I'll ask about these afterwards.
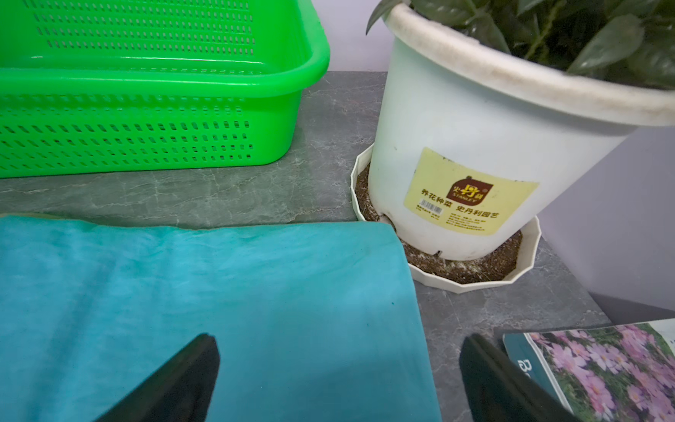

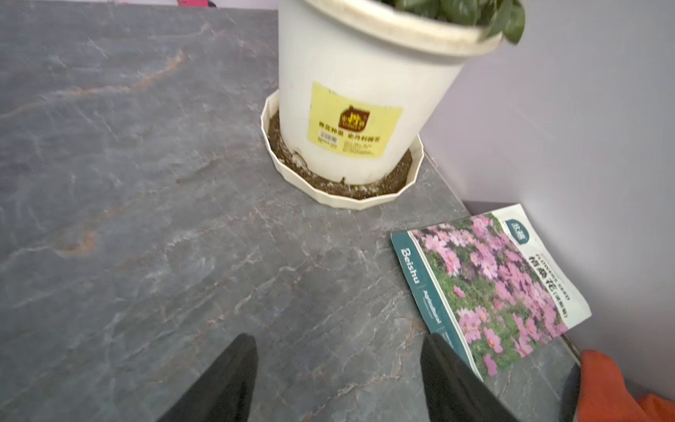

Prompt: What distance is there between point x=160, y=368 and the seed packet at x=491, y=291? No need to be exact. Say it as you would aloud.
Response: Ten inches.

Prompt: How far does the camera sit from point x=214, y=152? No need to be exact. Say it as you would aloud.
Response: Nine inches.

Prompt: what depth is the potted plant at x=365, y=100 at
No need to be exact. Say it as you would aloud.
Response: Six inches.

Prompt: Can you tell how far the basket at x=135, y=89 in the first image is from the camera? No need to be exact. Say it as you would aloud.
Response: Six inches.

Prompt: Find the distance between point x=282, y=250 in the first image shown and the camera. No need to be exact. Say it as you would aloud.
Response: Seven inches.

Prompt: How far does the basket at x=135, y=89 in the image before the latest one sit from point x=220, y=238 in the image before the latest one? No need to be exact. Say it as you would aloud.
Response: Four inches.

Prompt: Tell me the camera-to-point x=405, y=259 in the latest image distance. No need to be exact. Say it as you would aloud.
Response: Nine inches.

